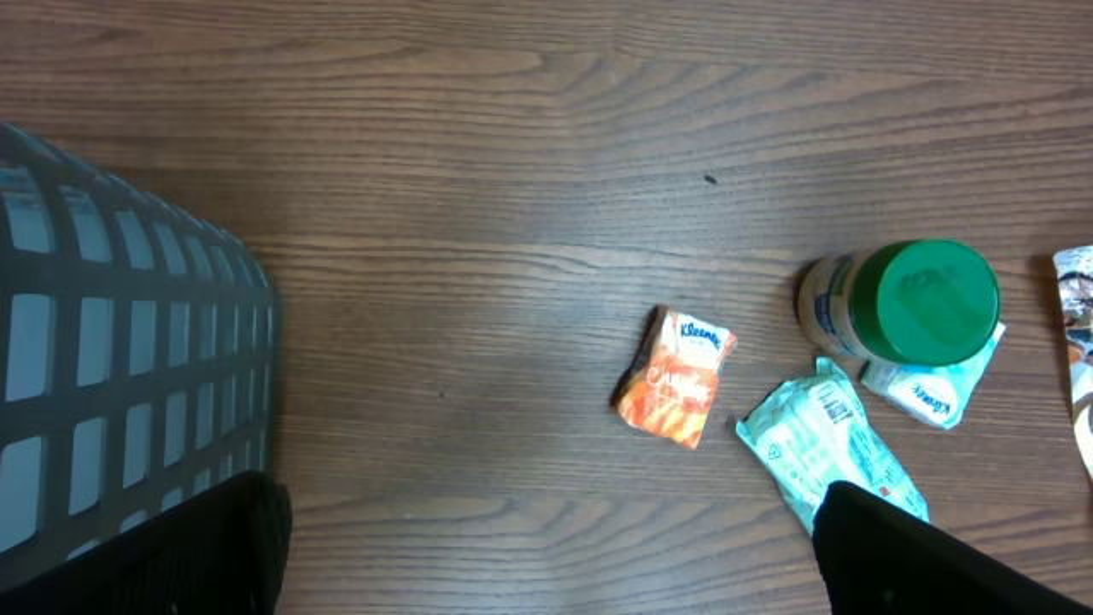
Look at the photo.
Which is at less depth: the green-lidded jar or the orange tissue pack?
green-lidded jar

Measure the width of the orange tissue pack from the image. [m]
0.050

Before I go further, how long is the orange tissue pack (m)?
0.072

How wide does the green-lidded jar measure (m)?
0.061

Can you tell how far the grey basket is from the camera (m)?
0.192

